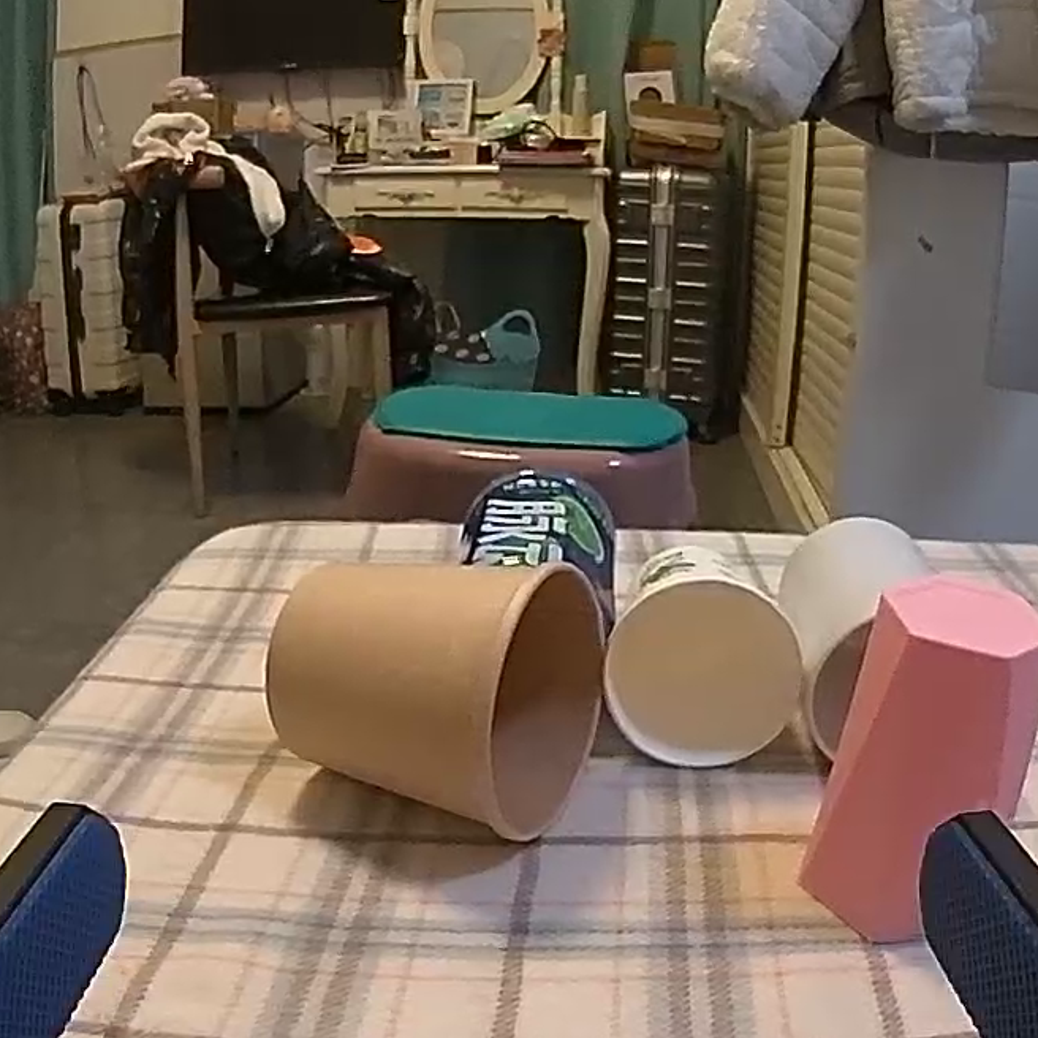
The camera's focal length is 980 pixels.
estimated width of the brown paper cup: 0.078 m
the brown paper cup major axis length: 0.116 m
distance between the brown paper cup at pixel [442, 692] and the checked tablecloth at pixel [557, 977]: 0.087 m
